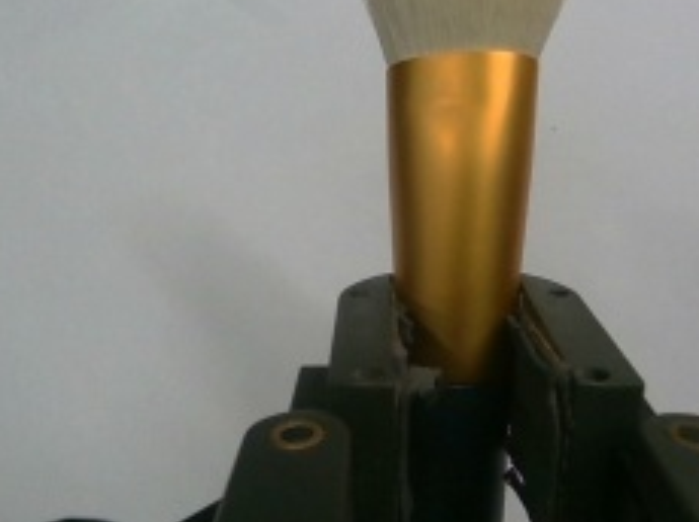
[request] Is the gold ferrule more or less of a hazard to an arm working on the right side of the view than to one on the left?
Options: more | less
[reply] more
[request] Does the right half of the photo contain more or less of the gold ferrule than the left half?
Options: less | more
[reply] more
